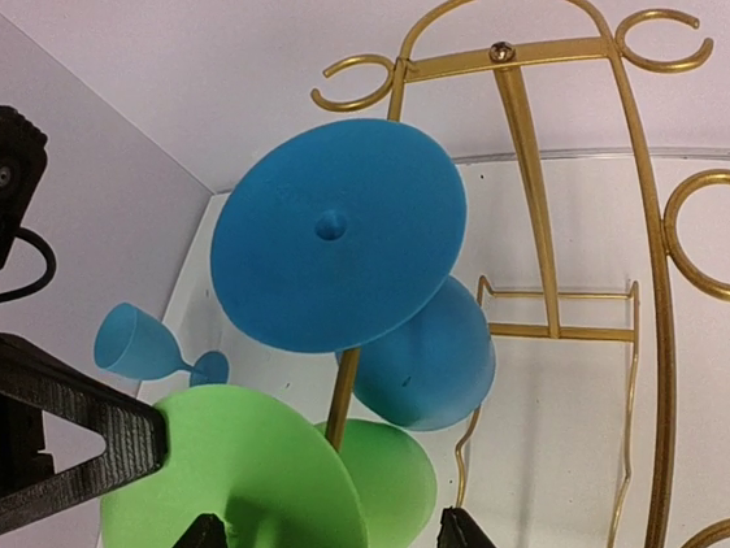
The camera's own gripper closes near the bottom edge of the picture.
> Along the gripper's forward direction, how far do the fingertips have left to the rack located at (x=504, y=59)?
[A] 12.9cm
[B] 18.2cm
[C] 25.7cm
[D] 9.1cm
D
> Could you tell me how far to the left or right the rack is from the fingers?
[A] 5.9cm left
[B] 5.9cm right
B
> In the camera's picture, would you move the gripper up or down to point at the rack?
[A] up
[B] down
A
